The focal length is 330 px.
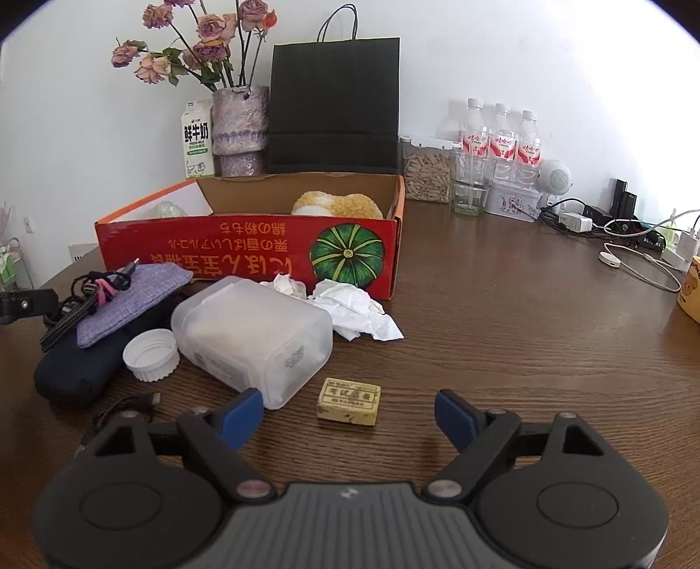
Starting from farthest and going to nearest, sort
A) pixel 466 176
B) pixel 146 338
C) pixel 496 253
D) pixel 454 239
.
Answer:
pixel 466 176 > pixel 454 239 > pixel 496 253 > pixel 146 338

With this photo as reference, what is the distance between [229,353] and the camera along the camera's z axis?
16.5 cm

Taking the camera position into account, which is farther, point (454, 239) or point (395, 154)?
point (395, 154)

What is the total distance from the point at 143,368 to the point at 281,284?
12.2 centimetres

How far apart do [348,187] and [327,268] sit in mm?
228

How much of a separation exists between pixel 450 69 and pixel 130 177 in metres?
0.914

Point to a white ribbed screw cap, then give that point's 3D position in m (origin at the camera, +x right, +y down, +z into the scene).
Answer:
[151,355], at (-0.132, 0.026, 0.186)

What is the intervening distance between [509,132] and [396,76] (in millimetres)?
265

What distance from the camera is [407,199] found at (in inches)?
23.36

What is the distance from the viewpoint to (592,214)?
57.0 cm

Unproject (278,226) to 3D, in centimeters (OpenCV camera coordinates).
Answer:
(-5.7, -7.1, 24.5)

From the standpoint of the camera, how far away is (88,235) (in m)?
0.884

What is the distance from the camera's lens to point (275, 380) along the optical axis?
0.538 feet

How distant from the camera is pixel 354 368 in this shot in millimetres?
206

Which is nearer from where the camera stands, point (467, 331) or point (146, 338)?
point (146, 338)

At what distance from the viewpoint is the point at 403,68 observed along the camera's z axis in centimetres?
53.7

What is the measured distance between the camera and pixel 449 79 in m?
0.532

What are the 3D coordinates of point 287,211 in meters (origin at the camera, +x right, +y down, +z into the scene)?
(-0.097, -0.160, 0.472)

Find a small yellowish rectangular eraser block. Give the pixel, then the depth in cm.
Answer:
(349, 401), 16.6 cm
